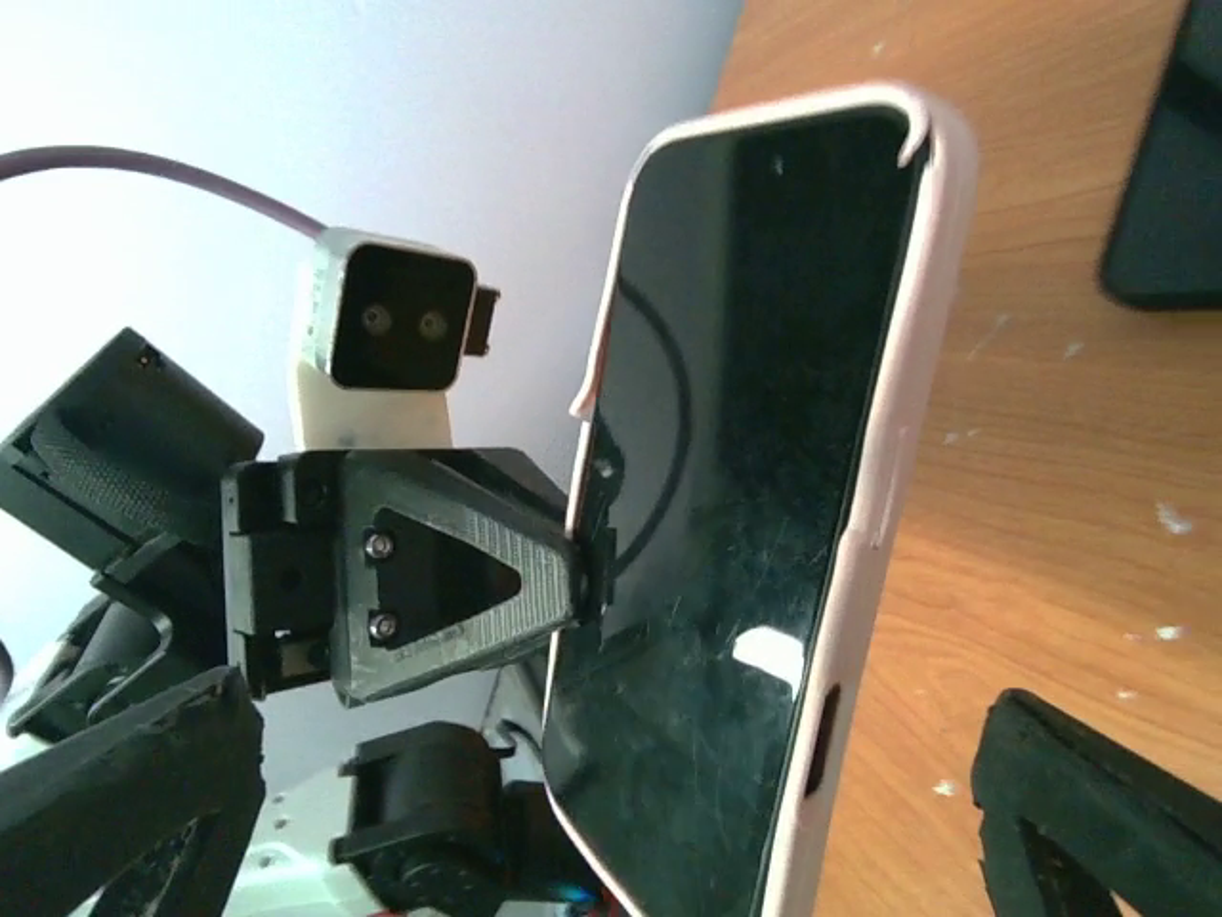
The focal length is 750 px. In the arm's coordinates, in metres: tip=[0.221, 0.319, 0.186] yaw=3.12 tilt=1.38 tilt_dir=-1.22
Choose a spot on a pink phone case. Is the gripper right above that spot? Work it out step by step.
Pink phone case: at (948, 182)
Where the gripper would land: (830, 746)
Offset right in the image ≈ 0.055 m
Offset up in the image ≈ 0.059 m
Image right, in the arm's axes = (cos(yaw), sin(yaw)) = (cos(3.12), sin(3.12)) = (-1.000, 0.022)
Image up, in the arm's axes = (-sin(yaw), cos(yaw)) = (-0.022, -1.000)
Move = offset right × image right + offset up × image up = 0.055 × (-1.000, 0.022) + 0.059 × (-0.022, -1.000) = (-0.056, -0.058) m
New position = tip + move = (0.221, 0.319) + (-0.056, -0.058) = (0.165, 0.261) m
Length of the move = √((-0.056)² + (-0.058)²) = 0.081 m
Lined up (within 0.02 m)? 0.081 ≥ 0.02, so no
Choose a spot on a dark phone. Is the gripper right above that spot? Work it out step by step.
Dark phone: at (1165, 247)
Where the gripper would land: (830, 746)
Offset right in the image ≈ 0.038 m
Offset up in the image ≈ 0.152 m
Image right, in the arm's axes = (cos(yaw), sin(yaw)) = (cos(3.12), sin(3.12)) = (-1.000, 0.022)
Image up, in the arm's axes = (-sin(yaw), cos(yaw)) = (-0.022, -1.000)
Move = offset right × image right + offset up × image up = 0.038 × (-1.000, 0.022) + 0.152 × (-0.022, -1.000) = (-0.041, -0.151) m
New position = tip + move = (0.221, 0.319) + (-0.041, -0.151) = (0.180, 0.168) m
Length of the move = √((-0.041)² + (-0.151)²) = 0.156 m
Lined up (within 0.02 m)? 0.156 ≥ 0.02, so no
